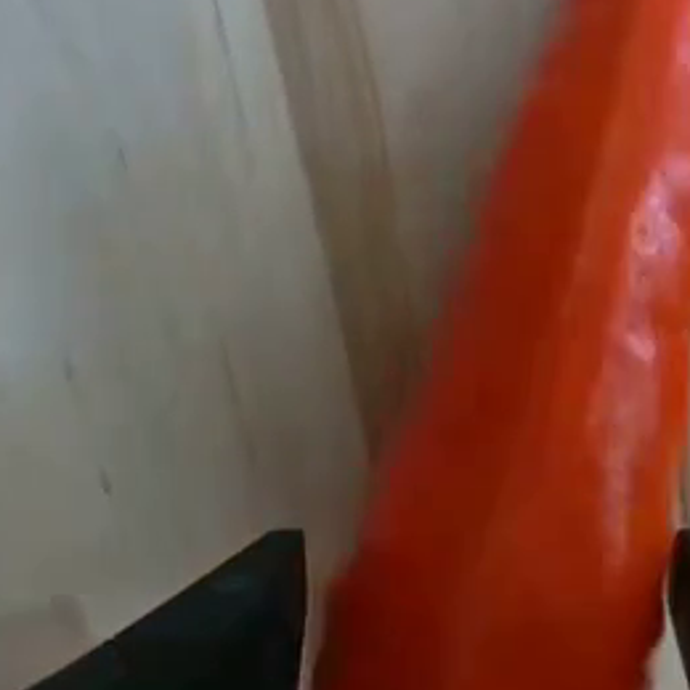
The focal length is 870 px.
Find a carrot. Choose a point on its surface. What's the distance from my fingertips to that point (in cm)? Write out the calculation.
Where the fingertips would meet: at (514, 579), depth ≈ 10.9 cm
Carrot: at (494, 606), depth ≈ 9.6 cm
Forward = object depth − fingertip depth = 9.6 − 10.9 = -1.3 cm
Right of the fingertips ≈ -0.3 cm
Down from the fingertips ≈ 0.1 cm
Distance = √(forward² + right² + down²) = √((-1.3)² + (-0.3)² + 0.1²) = 1.3 cm
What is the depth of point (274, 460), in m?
0.12
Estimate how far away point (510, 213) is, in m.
0.10
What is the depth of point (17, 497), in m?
0.12
